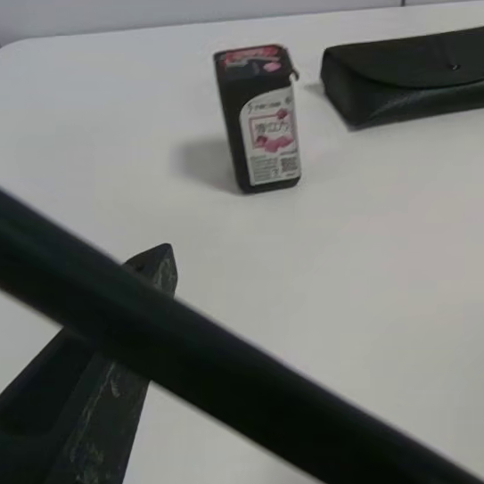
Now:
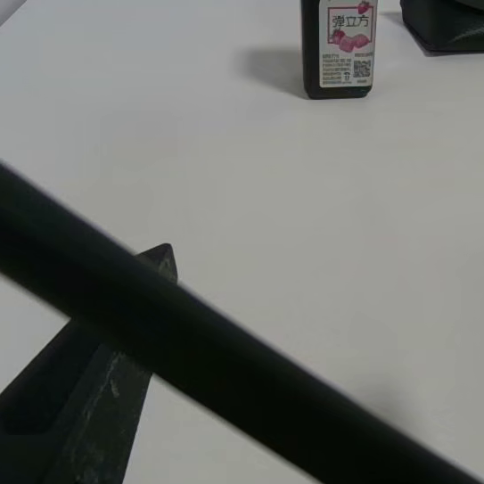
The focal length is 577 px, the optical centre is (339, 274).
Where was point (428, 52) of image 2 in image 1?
[350, 127]
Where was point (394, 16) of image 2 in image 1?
[315, 88]
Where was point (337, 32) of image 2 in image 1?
[260, 137]
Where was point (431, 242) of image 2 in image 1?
[368, 339]
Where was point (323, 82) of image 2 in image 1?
[254, 180]
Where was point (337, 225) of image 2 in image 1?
[281, 332]
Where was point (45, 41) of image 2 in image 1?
out of view
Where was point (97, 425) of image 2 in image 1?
on the gripper
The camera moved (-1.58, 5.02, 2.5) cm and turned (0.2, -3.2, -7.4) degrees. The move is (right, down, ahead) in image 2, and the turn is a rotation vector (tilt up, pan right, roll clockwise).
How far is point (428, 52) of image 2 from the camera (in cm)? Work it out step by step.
In image 1: (350, 127)
Lens distortion: small
Corrected for the turn = (350, 127) rotated by (-0.2, 3.2, 7.4) degrees = (401, 133)
Parallax in y = 133 - 52 = 81 px
Pixels from centre = 133 - 274 = -141 px
Depth = (focal length * move down - pixels from centre * move ahead) / parallax = (577 * 5.02 - (-141) * 2.5) / 81 = (2896.54 - (-352.5)) / 81 = 3249.04 / 81 = 40.1 cm
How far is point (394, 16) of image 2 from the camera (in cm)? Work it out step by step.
In image 1: (315, 88)
Lens distortion: small
Corrected for the turn = (315, 88) rotated by (-0.2, 3.2, 7.4) degrees = (371, 91)
Parallax in y = 91 - 16 = 75 px
Pixels from centre = 91 - 274 = -183 px
Depth = (focal length * move down - pixels from centre * move ahead) / parallax = (577 * 5.02 - (-183) * 2.5) / 75 = (2896.54 - (-457.5)) / 75 = 3354.04 / 75 = 44.7 cm
